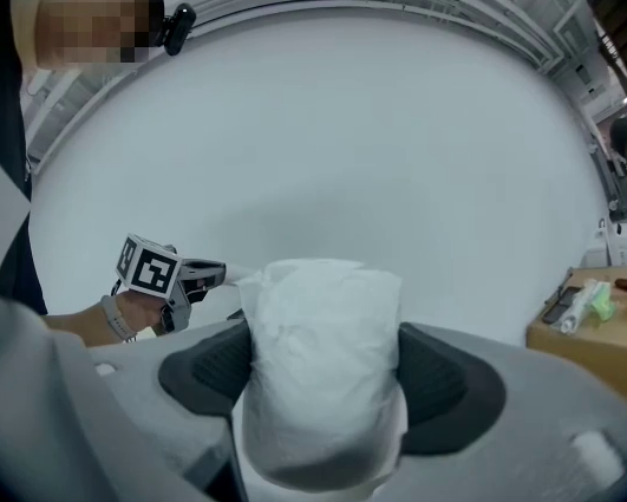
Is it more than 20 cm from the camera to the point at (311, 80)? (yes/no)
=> yes
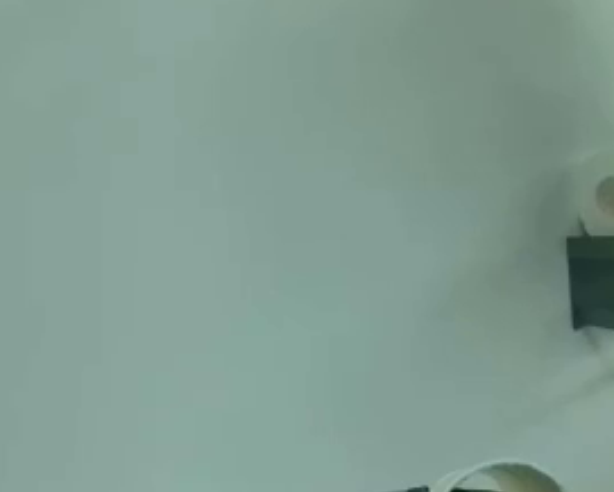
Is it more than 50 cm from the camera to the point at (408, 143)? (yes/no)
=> no
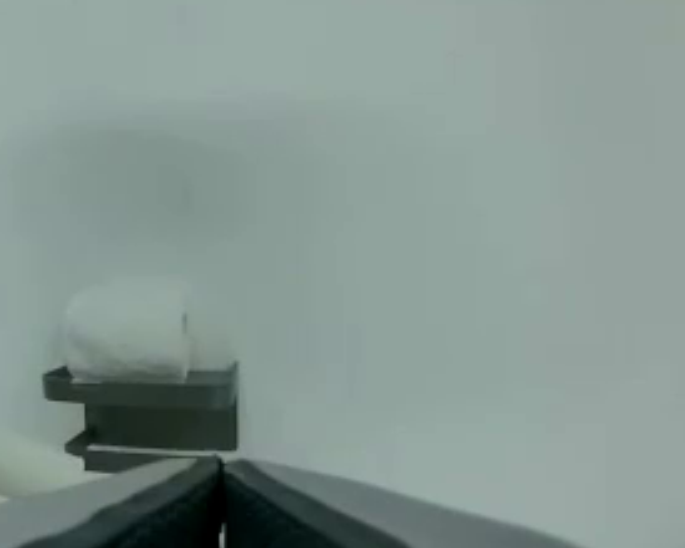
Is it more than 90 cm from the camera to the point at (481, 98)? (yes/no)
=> no
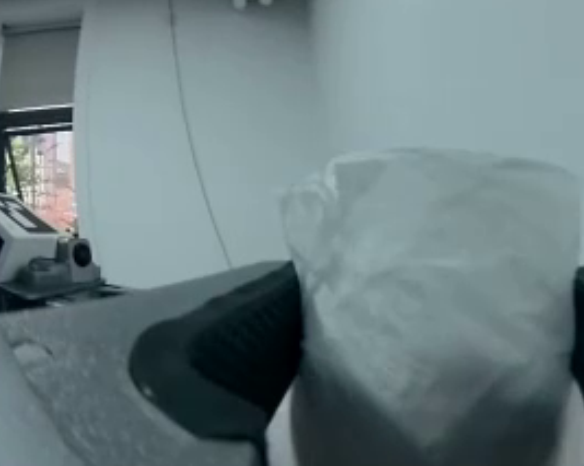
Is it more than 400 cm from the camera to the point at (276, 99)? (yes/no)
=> no
